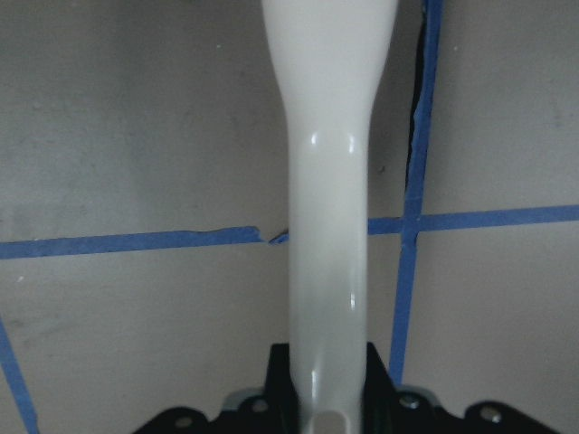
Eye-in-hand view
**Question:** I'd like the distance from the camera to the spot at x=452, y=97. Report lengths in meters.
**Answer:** approximately 0.204 meters

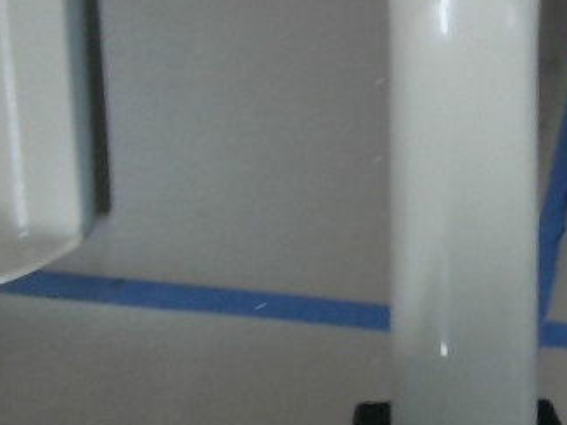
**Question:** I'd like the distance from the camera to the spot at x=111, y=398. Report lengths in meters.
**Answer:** approximately 0.292 meters

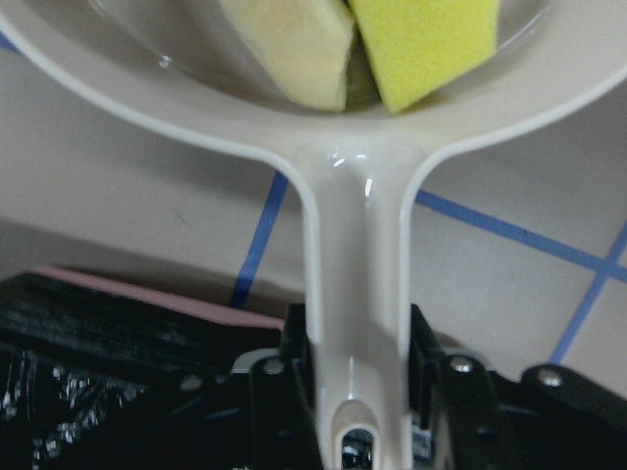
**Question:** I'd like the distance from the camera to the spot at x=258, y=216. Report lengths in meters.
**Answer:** approximately 0.282 meters

